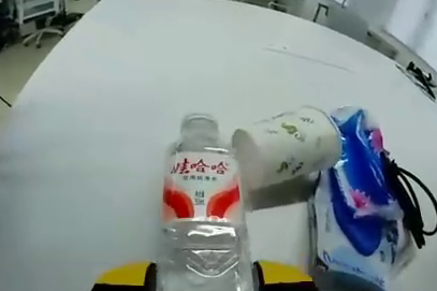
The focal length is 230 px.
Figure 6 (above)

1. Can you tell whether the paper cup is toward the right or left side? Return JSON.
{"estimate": "right"}
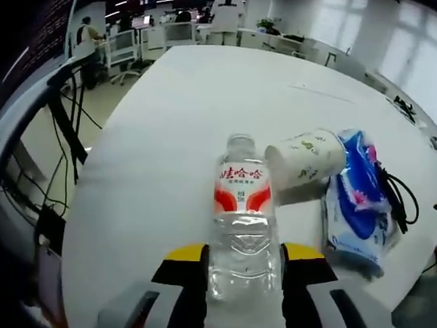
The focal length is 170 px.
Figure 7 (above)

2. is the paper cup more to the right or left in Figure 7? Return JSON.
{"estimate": "right"}
